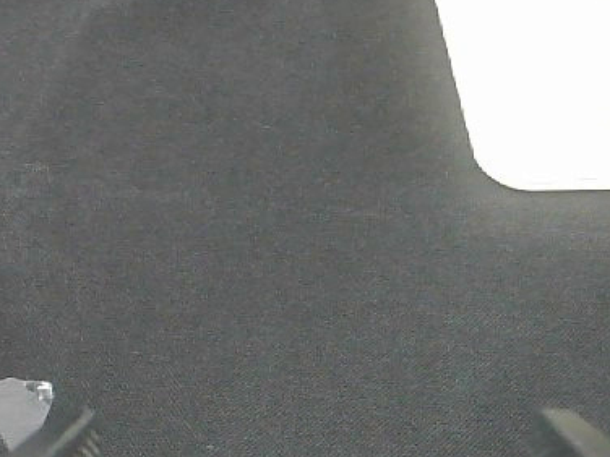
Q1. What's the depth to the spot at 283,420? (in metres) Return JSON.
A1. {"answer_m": 0.357}

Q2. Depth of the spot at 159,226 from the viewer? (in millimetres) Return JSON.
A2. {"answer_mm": 422}

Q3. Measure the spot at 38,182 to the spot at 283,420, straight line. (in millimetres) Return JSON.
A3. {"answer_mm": 182}

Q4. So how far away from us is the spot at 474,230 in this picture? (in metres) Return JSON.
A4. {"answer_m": 0.436}

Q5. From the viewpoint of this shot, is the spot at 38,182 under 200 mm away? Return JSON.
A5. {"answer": false}

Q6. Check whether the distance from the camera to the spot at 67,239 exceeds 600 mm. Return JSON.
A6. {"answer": false}

